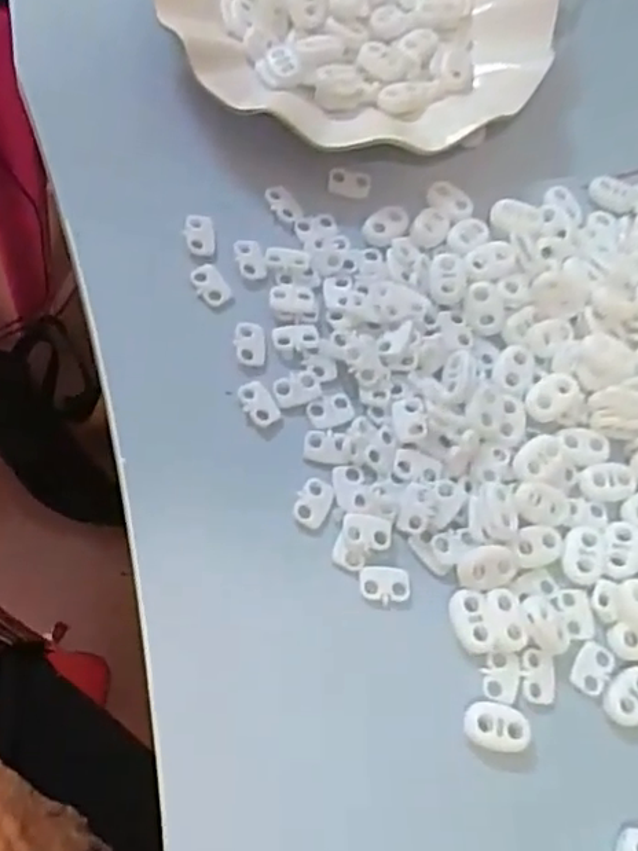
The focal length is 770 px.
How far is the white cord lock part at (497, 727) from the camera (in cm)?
25.3
